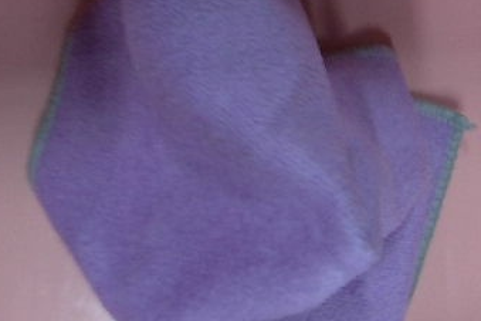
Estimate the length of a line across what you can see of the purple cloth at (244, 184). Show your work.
Physical size ≈ 17.3 cm
Edges: (67, 45), (405, 311)
Apparent size = √((405 - 67)² + (311 - 45)²) = 430 px
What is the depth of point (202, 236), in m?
0.23
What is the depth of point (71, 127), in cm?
26.0
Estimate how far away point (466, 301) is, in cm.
28.5
